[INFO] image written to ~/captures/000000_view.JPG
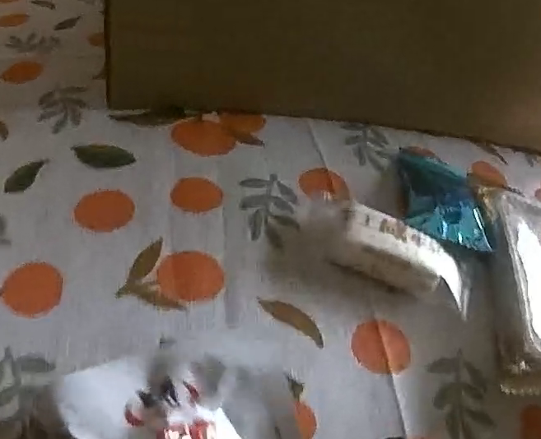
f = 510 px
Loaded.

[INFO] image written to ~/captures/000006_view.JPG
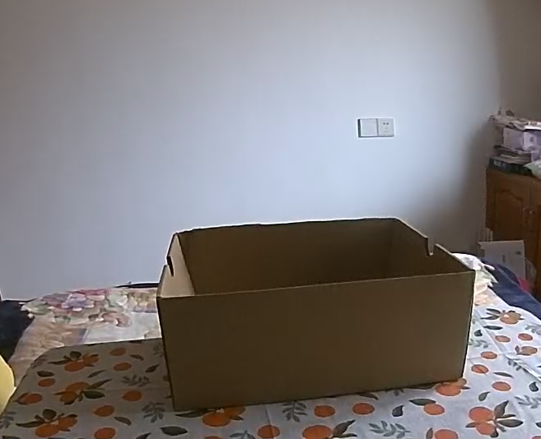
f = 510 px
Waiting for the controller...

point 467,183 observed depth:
238 cm
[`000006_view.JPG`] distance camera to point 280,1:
210 cm
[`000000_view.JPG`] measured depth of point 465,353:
16 cm
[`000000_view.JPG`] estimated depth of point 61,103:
21 cm
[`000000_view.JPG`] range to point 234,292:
16 cm
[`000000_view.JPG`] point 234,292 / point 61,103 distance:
12 cm
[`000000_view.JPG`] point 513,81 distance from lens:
22 cm
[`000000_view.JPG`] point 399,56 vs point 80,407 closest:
Point 80,407
